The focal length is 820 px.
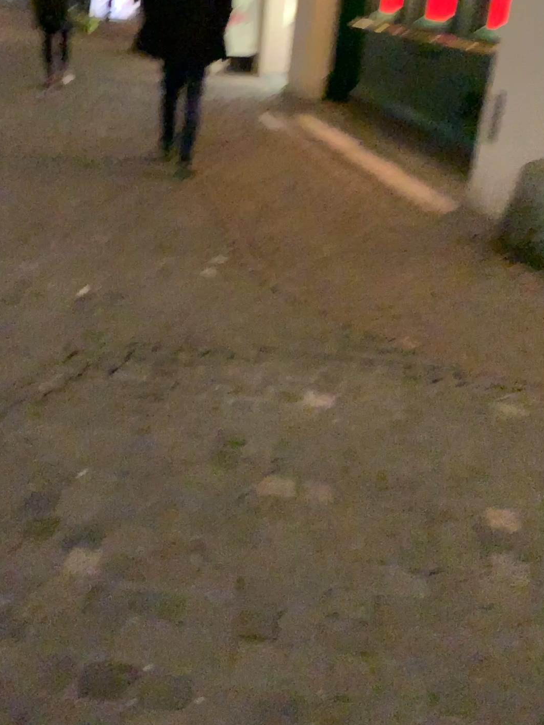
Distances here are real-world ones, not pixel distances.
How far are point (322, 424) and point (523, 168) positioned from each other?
8.40ft

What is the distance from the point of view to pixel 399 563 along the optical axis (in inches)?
77.6

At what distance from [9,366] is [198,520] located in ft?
3.11

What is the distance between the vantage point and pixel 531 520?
2.19m

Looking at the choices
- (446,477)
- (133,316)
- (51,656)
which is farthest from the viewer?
(133,316)

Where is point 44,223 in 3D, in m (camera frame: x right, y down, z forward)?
(-1.10, -0.67, 3.89)

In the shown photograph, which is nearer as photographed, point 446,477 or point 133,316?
point 446,477

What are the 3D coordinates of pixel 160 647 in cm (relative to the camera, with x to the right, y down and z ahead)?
(-22, 57, 164)

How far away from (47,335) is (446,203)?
9.67ft

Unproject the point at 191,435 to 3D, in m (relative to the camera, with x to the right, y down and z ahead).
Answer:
(-0.23, 0.21, 2.36)

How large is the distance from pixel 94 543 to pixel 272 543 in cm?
42

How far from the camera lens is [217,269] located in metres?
3.62

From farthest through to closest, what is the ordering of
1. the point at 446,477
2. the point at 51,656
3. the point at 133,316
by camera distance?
the point at 133,316, the point at 446,477, the point at 51,656

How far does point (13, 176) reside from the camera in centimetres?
453

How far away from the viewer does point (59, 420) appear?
234 centimetres

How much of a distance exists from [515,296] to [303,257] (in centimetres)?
98

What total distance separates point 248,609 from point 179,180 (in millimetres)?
3557

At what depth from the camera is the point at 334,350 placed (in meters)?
3.00

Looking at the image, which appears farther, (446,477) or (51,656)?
(446,477)

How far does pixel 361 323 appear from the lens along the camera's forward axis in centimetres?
325

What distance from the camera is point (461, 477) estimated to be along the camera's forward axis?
2.34 m

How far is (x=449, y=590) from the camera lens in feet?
6.24
